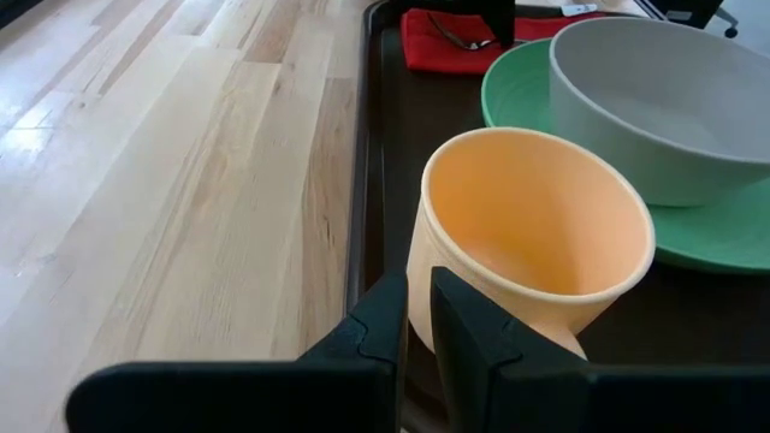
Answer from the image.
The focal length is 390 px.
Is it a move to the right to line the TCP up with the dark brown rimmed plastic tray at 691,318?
Yes.
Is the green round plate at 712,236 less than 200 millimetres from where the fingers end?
No.
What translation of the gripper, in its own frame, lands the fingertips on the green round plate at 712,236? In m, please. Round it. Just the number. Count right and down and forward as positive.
(0.20, 0.04, 0.13)
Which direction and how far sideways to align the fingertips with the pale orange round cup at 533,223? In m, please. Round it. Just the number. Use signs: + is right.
0.06
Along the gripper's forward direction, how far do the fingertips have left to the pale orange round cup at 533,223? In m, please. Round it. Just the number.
0.08
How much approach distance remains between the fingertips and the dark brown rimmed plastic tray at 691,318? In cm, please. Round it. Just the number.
9
